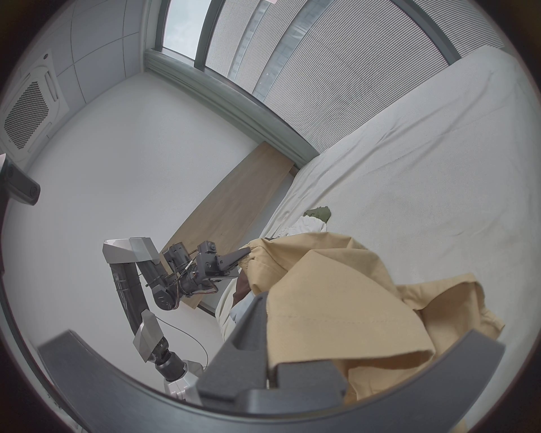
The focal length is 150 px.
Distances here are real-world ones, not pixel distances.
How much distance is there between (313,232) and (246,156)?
3.852ft

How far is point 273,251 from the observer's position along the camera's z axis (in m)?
0.253

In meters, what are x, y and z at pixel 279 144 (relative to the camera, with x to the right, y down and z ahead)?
(0.086, -0.684, 1.305)

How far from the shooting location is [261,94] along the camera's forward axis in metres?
1.119

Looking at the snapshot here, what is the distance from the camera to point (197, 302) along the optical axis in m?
0.800

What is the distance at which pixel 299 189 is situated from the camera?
0.997 meters

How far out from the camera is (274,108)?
3.905 feet

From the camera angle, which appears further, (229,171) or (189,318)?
(229,171)

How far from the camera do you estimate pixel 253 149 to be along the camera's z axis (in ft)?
4.596

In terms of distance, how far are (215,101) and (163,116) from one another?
0.535 metres

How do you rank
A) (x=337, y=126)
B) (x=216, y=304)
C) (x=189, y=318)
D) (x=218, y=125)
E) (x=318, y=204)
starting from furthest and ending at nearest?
(x=218, y=125) → (x=337, y=126) → (x=216, y=304) → (x=189, y=318) → (x=318, y=204)

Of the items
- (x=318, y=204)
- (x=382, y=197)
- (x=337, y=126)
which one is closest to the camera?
(x=382, y=197)

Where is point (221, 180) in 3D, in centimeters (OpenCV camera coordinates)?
(-37.6, -28.2, 109.8)

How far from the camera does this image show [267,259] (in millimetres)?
244

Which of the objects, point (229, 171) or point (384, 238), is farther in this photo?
point (229, 171)

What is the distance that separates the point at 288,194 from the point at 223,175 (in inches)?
22.33

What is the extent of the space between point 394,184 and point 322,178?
0.489 metres

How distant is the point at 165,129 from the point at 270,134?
978 mm

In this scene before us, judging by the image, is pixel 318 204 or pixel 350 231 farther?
pixel 318 204

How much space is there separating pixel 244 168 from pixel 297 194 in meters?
0.538

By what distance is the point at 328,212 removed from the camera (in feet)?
1.659

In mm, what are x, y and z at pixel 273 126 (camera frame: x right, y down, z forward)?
(28, -796, 1167)

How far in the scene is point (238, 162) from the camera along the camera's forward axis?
1.282 m
